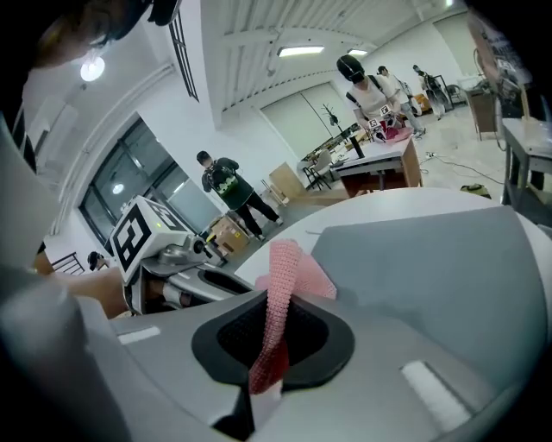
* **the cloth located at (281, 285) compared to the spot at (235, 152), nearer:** The cloth located at (281, 285).
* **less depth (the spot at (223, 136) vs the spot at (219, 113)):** The spot at (219, 113).
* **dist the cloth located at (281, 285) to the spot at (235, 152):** 3.37 metres.
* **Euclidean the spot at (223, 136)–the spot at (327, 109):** 3.18 metres.
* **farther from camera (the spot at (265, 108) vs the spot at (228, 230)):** The spot at (265, 108).
